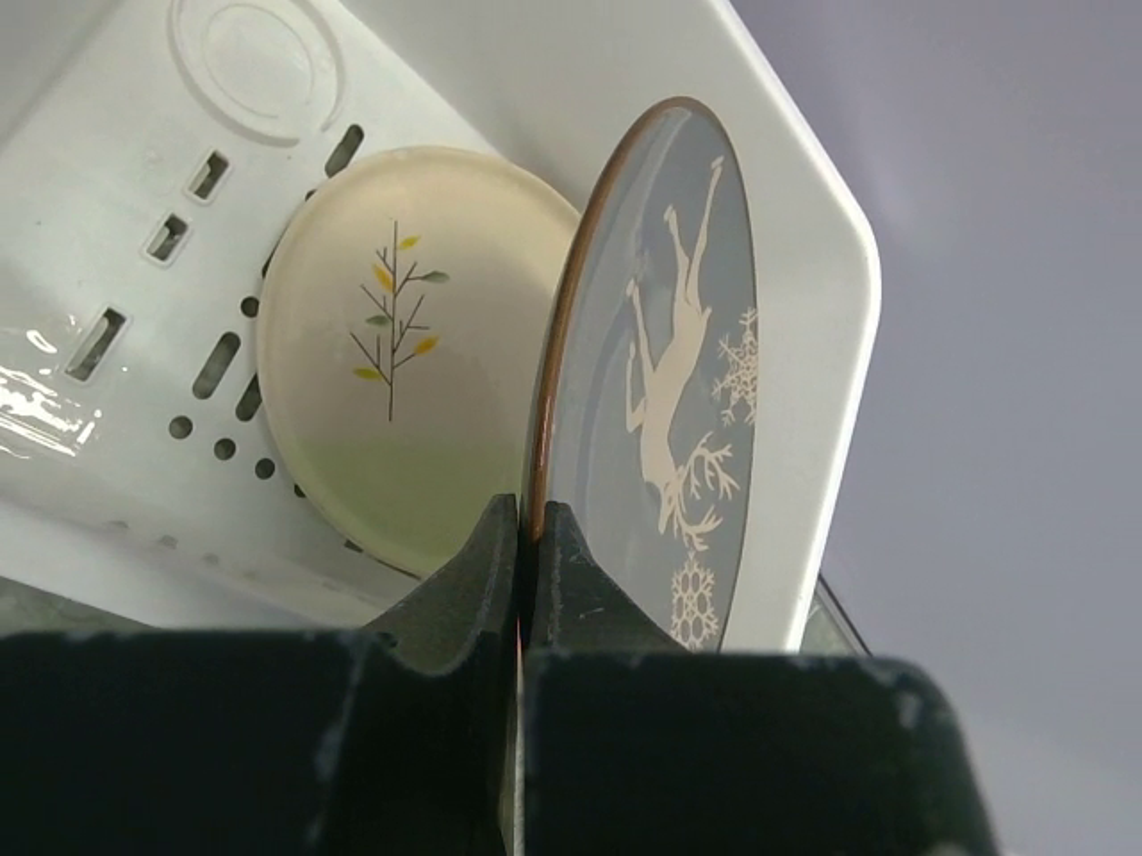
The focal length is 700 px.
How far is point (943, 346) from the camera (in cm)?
40.0
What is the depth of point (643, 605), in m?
0.233
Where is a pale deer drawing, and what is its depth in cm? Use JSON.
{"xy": [664, 382], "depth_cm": 23.1}
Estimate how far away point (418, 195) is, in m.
0.324
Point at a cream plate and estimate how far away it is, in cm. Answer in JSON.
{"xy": [414, 275], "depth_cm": 32.1}
